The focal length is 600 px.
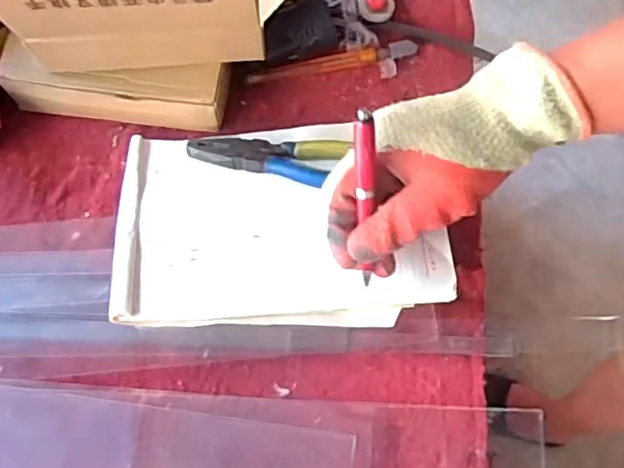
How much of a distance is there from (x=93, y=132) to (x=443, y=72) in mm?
325

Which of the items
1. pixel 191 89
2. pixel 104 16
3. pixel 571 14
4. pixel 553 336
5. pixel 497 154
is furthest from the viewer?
pixel 571 14

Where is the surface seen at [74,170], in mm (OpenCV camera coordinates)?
(-208, -56, 532)

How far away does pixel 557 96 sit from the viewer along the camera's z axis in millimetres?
381

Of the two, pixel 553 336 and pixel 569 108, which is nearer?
pixel 569 108

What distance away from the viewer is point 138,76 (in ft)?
1.684

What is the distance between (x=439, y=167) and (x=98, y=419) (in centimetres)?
30.5

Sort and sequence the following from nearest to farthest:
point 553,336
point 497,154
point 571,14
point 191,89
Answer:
point 497,154 < point 191,89 < point 553,336 < point 571,14

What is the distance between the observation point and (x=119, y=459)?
438mm

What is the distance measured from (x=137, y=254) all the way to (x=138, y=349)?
0.247ft

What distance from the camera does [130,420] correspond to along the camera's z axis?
443 mm

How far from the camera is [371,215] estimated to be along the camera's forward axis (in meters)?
0.398

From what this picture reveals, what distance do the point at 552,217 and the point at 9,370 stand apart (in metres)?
1.171

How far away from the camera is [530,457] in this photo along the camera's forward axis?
4.082 feet

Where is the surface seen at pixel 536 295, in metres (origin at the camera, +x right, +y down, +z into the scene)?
(0.497, 0.137, 1.325)

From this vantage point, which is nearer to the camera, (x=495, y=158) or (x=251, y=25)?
(x=495, y=158)

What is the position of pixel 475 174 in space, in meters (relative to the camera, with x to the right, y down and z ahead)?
(0.104, -0.038, 0.382)

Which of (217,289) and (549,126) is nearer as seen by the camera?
(549,126)

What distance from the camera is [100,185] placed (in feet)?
1.734

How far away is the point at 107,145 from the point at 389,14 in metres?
0.285

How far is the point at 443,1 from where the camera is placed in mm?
587

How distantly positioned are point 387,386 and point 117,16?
342 mm

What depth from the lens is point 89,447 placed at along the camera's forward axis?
0.441m
